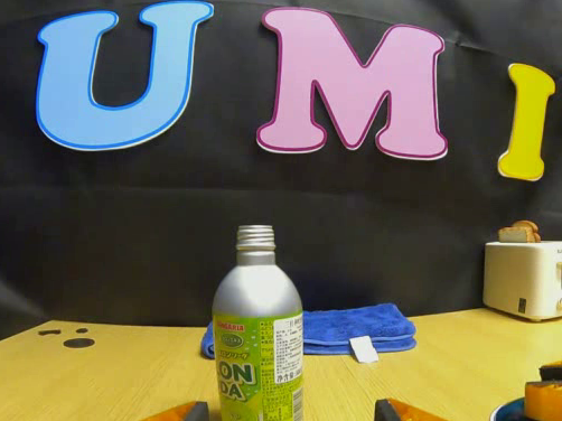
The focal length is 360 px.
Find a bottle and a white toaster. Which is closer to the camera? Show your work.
Bottle: pixel (255, 298), depth ≈ 22.2 cm
White toaster: pixel (530, 270), depth ≈ 57.9 cm
Compare the depths: 22.2 < 57.9
Closer: bottle
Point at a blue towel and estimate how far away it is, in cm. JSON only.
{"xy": [380, 323], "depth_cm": 53.7}
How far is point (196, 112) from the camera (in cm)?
56.5
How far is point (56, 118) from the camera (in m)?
0.51
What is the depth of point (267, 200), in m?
0.61
